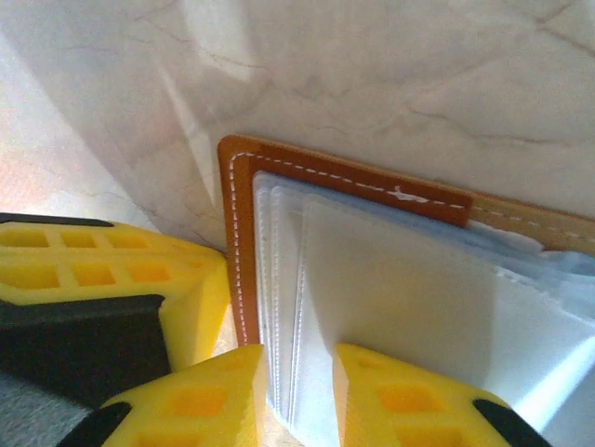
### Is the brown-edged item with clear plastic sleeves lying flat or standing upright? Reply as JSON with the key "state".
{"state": "lying flat"}

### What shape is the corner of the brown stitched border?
The corner of the brown stitched border is rounded.

### Need the farther of the spot at (400, 299) and the spot at (173, 136) from the camera.
In terms of distance to the camera, between the spot at (400, 299) and the spot at (173, 136) the larger belongs to the spot at (173, 136).

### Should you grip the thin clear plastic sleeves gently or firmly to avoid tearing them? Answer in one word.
Gently

### Am I right that the spot at (44, 243) is closer to the camera than the spot at (540, 33), or not?
No.

### how far away is the spot at (531, 211) from the spot at (400, 299)
The distance from the spot at (400, 299) to the spot at (531, 211) is 28 mm.

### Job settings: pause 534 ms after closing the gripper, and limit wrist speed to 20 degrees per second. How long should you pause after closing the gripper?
You should pause for 534 ms after closing the gripper.

